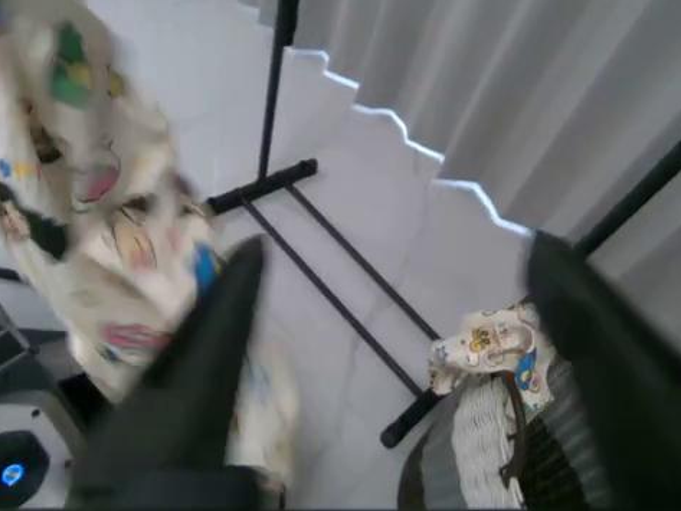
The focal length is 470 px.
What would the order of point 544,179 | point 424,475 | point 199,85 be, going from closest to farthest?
point 424,475 → point 544,179 → point 199,85

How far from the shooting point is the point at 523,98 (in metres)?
1.256

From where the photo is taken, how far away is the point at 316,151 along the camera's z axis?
1.467 meters

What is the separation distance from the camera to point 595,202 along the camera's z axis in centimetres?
118.4

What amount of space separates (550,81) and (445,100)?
334 millimetres

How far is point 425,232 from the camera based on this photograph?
137.5 centimetres

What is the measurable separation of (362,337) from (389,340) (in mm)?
69

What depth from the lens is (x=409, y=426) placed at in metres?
0.991

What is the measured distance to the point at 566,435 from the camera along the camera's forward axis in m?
0.870

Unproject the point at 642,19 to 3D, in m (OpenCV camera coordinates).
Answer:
(0.648, -0.506, 0.954)

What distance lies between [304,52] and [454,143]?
71.5cm

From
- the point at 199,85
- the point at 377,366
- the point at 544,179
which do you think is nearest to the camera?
the point at 377,366

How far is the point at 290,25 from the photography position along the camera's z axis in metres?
0.942

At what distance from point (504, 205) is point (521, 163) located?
0.486 ft

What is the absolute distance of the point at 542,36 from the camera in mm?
1133

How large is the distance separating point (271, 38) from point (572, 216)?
1.263 m

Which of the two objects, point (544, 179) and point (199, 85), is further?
point (199, 85)

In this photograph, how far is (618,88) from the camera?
1.054 metres

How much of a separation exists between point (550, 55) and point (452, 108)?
342 millimetres

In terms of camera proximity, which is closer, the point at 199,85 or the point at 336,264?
the point at 336,264

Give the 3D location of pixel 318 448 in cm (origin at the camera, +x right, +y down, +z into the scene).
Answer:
(-4.4, 39.8, 95.5)

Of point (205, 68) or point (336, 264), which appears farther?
point (205, 68)

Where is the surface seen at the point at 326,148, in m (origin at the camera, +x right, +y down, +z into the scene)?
(-0.045, -0.340, 1.486)
